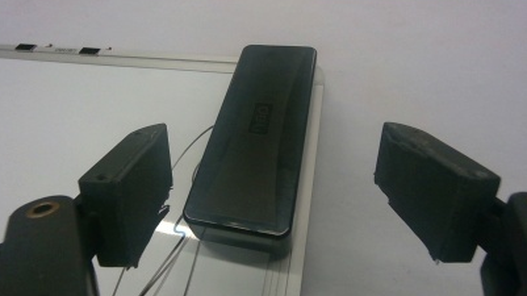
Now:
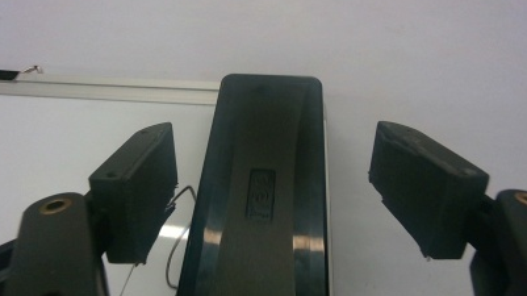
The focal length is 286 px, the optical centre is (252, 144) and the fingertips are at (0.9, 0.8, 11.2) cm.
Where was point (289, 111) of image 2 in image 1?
[286, 74]
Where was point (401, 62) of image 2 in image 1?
[399, 48]
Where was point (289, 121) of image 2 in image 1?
[284, 85]
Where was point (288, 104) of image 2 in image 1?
[286, 67]
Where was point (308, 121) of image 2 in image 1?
[300, 86]
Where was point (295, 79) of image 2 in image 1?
[296, 48]
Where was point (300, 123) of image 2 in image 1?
[293, 86]
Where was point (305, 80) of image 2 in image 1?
[304, 49]
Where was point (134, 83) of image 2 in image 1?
[175, 57]
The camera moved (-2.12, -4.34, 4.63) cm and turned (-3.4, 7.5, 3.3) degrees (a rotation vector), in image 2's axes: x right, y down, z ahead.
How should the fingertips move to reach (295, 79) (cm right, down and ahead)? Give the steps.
Same point in image 1: (296, 48)
Lens distortion: small
With the camera's turn undone = (296, 48) rotated by (3.4, -7.5, -3.3) degrees = (253, 28)
Shift in y = 28 − 79 = -51 px
Pixels from centre = 28 − 144 = -116 px
Depth = (focal length × move down − pixels from centre × move ahead) ÷ shift = (286 × (-4.34) − (-116) × 4.63) ÷ (-51) = (-1241.24 − (-537.08)) ÷ (-51) = -704.16 ÷ (-51) = 13.8 cm
Right of the camera = (x − centre x) × depth ÷ focal length = (295 − 252) × 13.8 ÷ 286 = 2.1 cm
Down from the camera = (y − centre y) × depth ÷ focal length = (79 − 144) × 13.8 ÷ 286 = -3.1 cm
From the fingertips = (right, down, depth) − fingertips = (2.1, -3.1, 13.8) − (0.9, 0.8, 11.2) = (1.2, -3.9, 2.6) cm
Is that point where the fingertips would close? no
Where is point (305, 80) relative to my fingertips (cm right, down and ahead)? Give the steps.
Same point in image 1: (304, 49)
Lens distortion: small
With the camera's turn undone = (304, 49) rotated by (3.4, -7.5, -3.3) degrees = (261, 29)
Shift in y = 29 − 80 = -51 px
Pixels from centre = 29 − 144 = -115 px
Depth = (focal length × move down − pixels from centre × move ahead) ÷ shift = (286 × (-4.34) − (-115) × 4.63) ÷ (-51) = (-1241.24 − (-532.45)) ÷ (-51) = -708.79 ÷ (-51) = 13.9 cm
Right of the camera = (x − centre x) × depth ÷ focal length = (305 − 252) × 13.9 ÷ 286 = 2.6 cm
Down from the camera = (y − centre y) × depth ÷ focal length = (80 − 144) × 13.9 ÷ 286 = -3.1 cm
From the fingertips = (right, down, depth) − fingertips = (2.6, -3.1, 13.9) − (0.9, 0.8, 11.2) = (1.7, -3.9, 2.7) cm
Is that point where the fingertips would close? no
